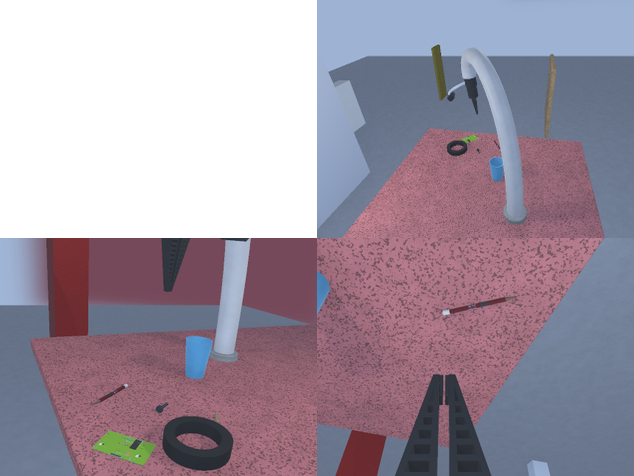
camera distance: the pencil near (477, 305) less than the point at (597, 362)? (yes/no)
Answer:
yes
From where the camera sits, does the point at (509, 467) lie nearer than the point at (410, 374)? (yes/no)
Answer:
no
how far is it the point at (357, 273) to the pencil near (477, 305)
In centimetres, please.
Answer:
17.4 centimeters
Which is at a greater distance from the camera, the point at (317, 320) or the point at (543, 347)?
Answer:
the point at (543, 347)
How far back from the lens is the point at (446, 240), in centimetres?
Answer:
30.4 centimeters
Give me the depth of the point at (357, 273). In centimetres, please.
Answer:
32.7 centimeters
What distance is there between the point at (446, 240) and the point at (509, 467), in centimetres?
Answer:
239.0 centimeters
